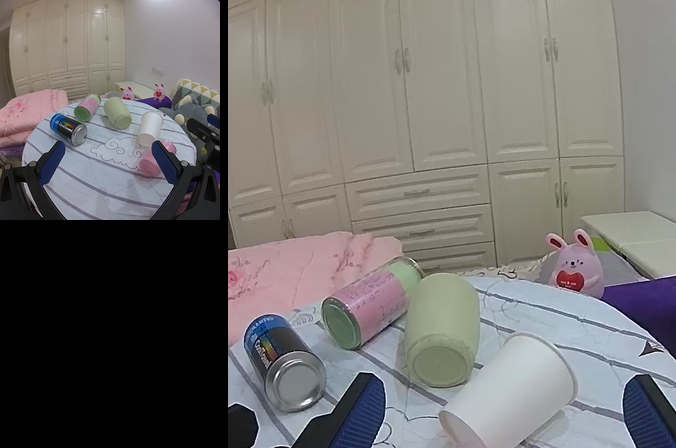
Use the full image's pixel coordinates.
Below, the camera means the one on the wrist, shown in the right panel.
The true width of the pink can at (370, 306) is 63 mm.
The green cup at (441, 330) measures 70 mm across.
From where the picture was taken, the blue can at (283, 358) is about 298 mm away.
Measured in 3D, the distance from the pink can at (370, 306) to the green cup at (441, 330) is 127 mm.
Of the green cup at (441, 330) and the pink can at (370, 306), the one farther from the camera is the pink can.
